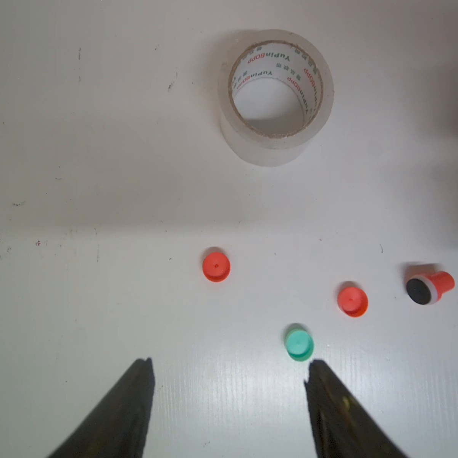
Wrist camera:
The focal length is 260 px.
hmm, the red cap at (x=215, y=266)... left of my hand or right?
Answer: left
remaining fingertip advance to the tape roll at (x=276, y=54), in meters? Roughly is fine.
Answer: 0.21 meters
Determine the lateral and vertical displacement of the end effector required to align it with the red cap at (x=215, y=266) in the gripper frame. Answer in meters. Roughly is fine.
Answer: 0.01 meters left, 0.05 meters down
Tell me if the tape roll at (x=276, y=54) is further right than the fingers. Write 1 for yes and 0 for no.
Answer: 1
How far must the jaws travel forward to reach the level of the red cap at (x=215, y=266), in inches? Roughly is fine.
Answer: 6 inches
